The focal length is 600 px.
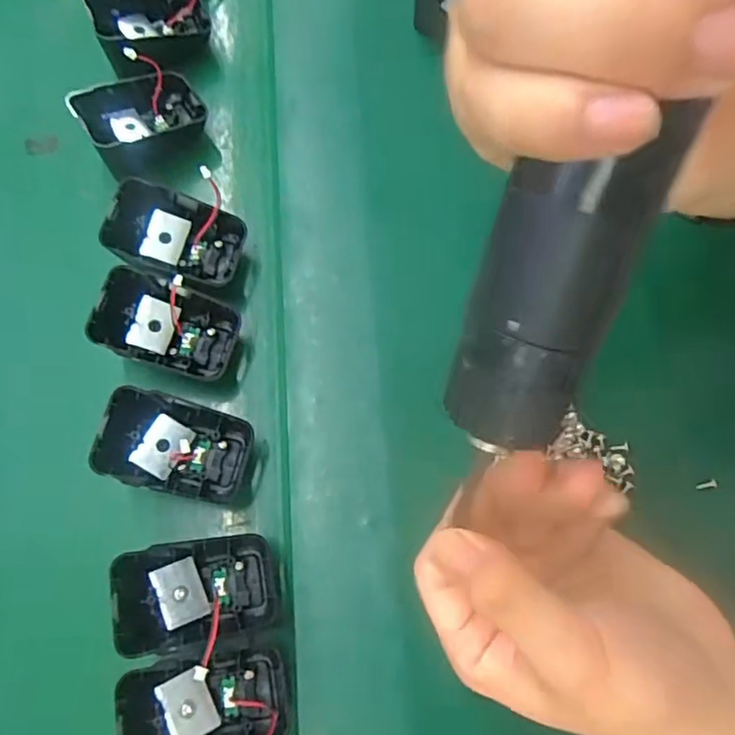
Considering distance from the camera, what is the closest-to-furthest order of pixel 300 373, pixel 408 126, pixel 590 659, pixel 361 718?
pixel 590 659 < pixel 361 718 < pixel 300 373 < pixel 408 126

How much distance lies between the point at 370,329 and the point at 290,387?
5.4cm

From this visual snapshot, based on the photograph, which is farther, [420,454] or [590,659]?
[420,454]

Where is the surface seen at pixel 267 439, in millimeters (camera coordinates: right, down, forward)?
(-54, 39, 318)

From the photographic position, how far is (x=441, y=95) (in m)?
0.364

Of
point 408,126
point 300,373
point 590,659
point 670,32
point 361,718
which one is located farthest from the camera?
point 408,126

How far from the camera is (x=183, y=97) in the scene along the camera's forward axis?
0.365m

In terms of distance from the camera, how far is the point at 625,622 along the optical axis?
7.87 inches

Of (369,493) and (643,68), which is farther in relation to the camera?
(369,493)

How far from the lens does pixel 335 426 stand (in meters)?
0.305

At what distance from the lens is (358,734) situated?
10.47 inches

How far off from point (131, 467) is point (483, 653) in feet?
0.591

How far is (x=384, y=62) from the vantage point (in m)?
0.373

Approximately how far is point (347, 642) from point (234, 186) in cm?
26.3

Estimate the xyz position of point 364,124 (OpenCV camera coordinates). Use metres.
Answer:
(-0.002, -0.147, 0.365)

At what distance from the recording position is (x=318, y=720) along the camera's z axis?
0.885 ft

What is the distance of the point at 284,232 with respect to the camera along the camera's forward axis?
0.345 meters

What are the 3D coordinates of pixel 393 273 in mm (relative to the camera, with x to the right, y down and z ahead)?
(15, -53, 336)

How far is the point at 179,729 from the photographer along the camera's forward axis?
25.3 cm

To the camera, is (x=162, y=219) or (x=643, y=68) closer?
(x=643, y=68)

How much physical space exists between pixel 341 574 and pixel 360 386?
95mm

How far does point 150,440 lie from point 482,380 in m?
0.198

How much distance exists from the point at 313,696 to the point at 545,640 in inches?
5.52
